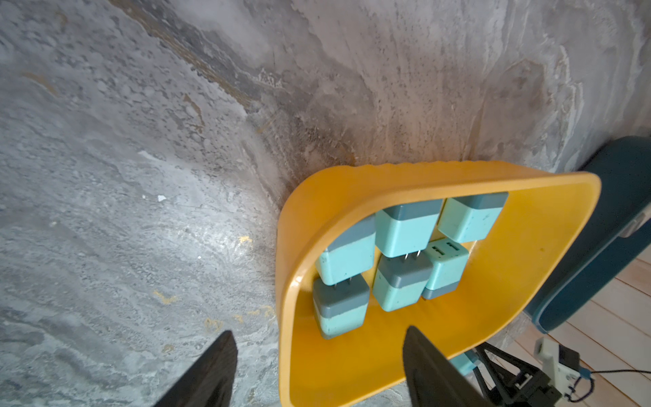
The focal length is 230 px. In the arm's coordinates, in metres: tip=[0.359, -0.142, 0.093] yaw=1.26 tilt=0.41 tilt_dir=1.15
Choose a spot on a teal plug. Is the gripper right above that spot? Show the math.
Teal plug: at (448, 255)
Spot straight below the gripper: (275, 233)
Offset right in the picture ≈ 0.143 m
Offset up in the picture ≈ -0.042 m
Picture right, in the arm's axes = (cos(yaw), sin(yaw)) = (cos(1.26), sin(1.26)) = (0.306, 0.952)
Picture up, in the arm's axes = (-sin(yaw), cos(yaw)) = (-0.952, 0.306)
Move = offset right × picture right + offset up × picture up = 0.143 × (0.306, 0.952) + (-0.042) × (-0.952, 0.306) = (0.084, 0.123) m
Target = tip + move = (0.359, -0.142) + (0.084, 0.123) = (0.443, -0.019) m
Distance to move = √(0.084² + 0.123²) = 0.149 m
Lined up (within 0.02 m)? 0.149 ≥ 0.02, so no
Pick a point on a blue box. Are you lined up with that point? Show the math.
Blue box: at (469, 216)
Spot straight below the gripper: (275, 233)
Offset right in the picture ≈ 0.144 m
Offset up in the picture ≈ -0.003 m
Picture right, in the arm's axes = (cos(yaw), sin(yaw)) = (cos(1.26), sin(1.26)) = (0.306, 0.952)
Picture up, in the arm's axes = (-sin(yaw), cos(yaw)) = (-0.952, 0.306)
Move = offset right × picture right + offset up × picture up = 0.144 × (0.306, 0.952) + (-0.003) × (-0.952, 0.306) = (0.047, 0.136) m
Target = tip + move = (0.359, -0.142) + (0.047, 0.136) = (0.406, -0.006) m
Distance to move = √(0.047² + 0.136²) = 0.144 m
Lined up (within 0.02 m)? 0.144 ≥ 0.02, so no
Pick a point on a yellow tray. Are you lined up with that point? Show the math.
Yellow tray: at (335, 372)
Spot straight below the gripper: (275, 233)
Offset right in the picture ≈ 0.024 m
Offset up in the picture ≈ -0.093 m
Picture right, in the arm's axes = (cos(yaw), sin(yaw)) = (cos(1.26), sin(1.26)) = (0.306, 0.952)
Picture up, in the arm's axes = (-sin(yaw), cos(yaw)) = (-0.952, 0.306)
Move = offset right × picture right + offset up × picture up = 0.024 × (0.306, 0.952) + (-0.093) × (-0.952, 0.306) = (0.096, -0.006) m
Target = tip + move = (0.359, -0.142) + (0.096, -0.006) = (0.455, -0.148) m
Distance to move = √(0.096² + (-0.006)²) = 0.096 m
Lined up (within 0.02 m)? 0.096 ≥ 0.02, so no
